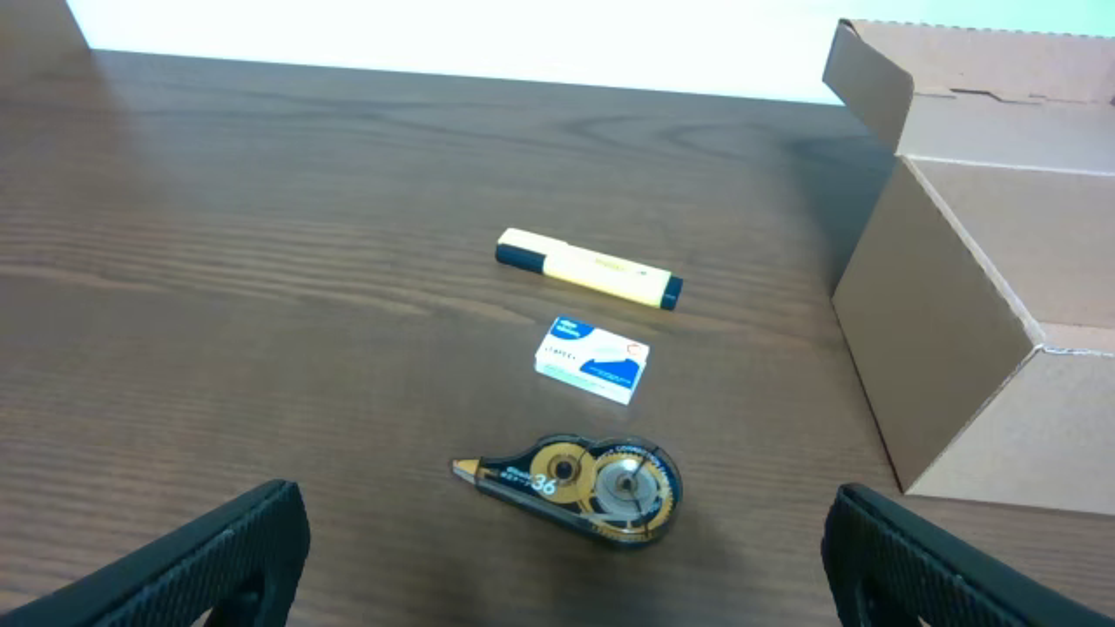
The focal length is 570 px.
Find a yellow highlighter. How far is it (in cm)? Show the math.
Position in the image: (645, 284)
Edges: (497, 242), (678, 294)
Apparent span = √((678 − 497)² + (294 − 242)²) = 188 px
Physical span ≈ 11.6 cm
Depth = focal length × physical span / apparent span = 570 × 11.6 / 188 = 35.2 cm
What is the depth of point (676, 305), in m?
0.342
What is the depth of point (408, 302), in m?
0.334
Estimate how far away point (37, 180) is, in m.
0.412
